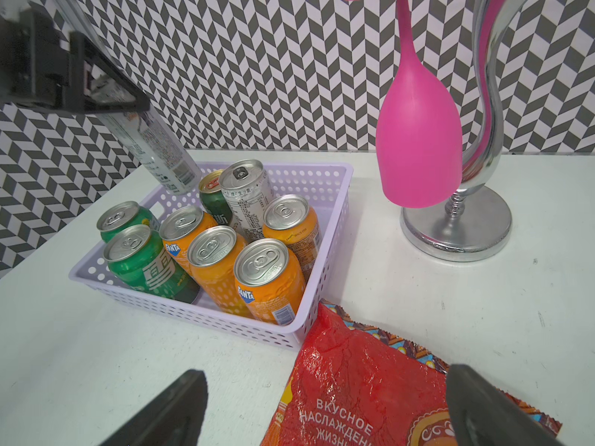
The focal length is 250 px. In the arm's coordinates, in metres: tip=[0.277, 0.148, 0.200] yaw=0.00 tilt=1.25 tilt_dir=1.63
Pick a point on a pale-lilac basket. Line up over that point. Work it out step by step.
Pale-lilac basket: at (182, 309)
Where the gripper would land: below the image
Gap right in the image ~ -0.163 m
Gap up in the image ~ 0.103 m
Image right, in the arm's axes = (cos(yaw), sin(yaw)) = (cos(0.00), sin(0.00)) = (1.000, 0.000)
Image up, in the arm's axes = (-sin(yaw), cos(yaw)) = (0.000, 1.000)
Move = gap right * image right + gap up * image up = -0.163 * (1.000, 0.000) + 0.103 * (0.000, 1.000) = (-0.163, 0.103) m
New position = tip + move = (0.277, 0.148) + (-0.163, 0.103) = (0.114, 0.251) m
Length of the move = sqrt((-0.163)**2 + 0.103**2) = 0.193 m
Already lined up (within 0.02 m)? 0.193 >= 0.02, so no
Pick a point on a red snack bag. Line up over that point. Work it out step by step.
Red snack bag: at (360, 385)
Where the gripper would land: below the image
Gap right in the image ~ 0.017 m
Gap up in the image ~ 0.036 m
Image right, in the arm's axes = (cos(yaw), sin(yaw)) = (cos(0.00), sin(0.00)) = (1.000, 0.000)
Image up, in the arm's axes = (-sin(yaw), cos(yaw)) = (0.000, 1.000)
Move = gap right * image right + gap up * image up = 0.017 * (1.000, 0.000) + 0.036 * (0.000, 1.000) = (0.017, 0.036) m
New position = tip + move = (0.277, 0.148) + (0.017, 0.036) = (0.294, 0.184) m
Length of the move = sqrt(0.017**2 + 0.036**2) = 0.040 m
Already lined up (within 0.02 m)? 0.040 >= 0.02, so no
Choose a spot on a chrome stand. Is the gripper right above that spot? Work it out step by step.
Chrome stand: at (456, 228)
Where the gripper would land: below the image
Gap right in the image ~ 0.170 m
Gap up in the image ~ 0.213 m
Image right, in the arm's axes = (cos(yaw), sin(yaw)) = (cos(0.00), sin(0.00)) = (1.000, 0.000)
Image up, in the arm's axes = (-sin(yaw), cos(yaw)) = (0.000, 1.000)
Move = gap right * image right + gap up * image up = 0.170 * (1.000, 0.000) + 0.213 * (0.000, 1.000) = (0.170, 0.213) m
New position = tip + move = (0.277, 0.148) + (0.170, 0.213) = (0.447, 0.361) m
Length of the move = sqrt(0.170**2 + 0.213**2) = 0.273 m
Lined up (within 0.02 m)? 0.273 >= 0.02, so no
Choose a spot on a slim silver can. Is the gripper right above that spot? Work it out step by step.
Slim silver can: at (247, 193)
Where the gripper would land: below the image
Gap right in the image ~ -0.085 m
Gap up in the image ~ 0.199 m
Image right, in the arm's axes = (cos(yaw), sin(yaw)) = (cos(0.00), sin(0.00)) = (1.000, 0.000)
Image up, in the arm's axes = (-sin(yaw), cos(yaw)) = (0.000, 1.000)
Move = gap right * image right + gap up * image up = -0.085 * (1.000, 0.000) + 0.199 * (0.000, 1.000) = (-0.085, 0.199) m
New position = tip + move = (0.277, 0.148) + (-0.085, 0.199) = (0.192, 0.347) m
Length of the move = sqrt((-0.085)**2 + 0.199**2) = 0.216 m
Lined up (within 0.02 m)? 0.216 >= 0.02, so no
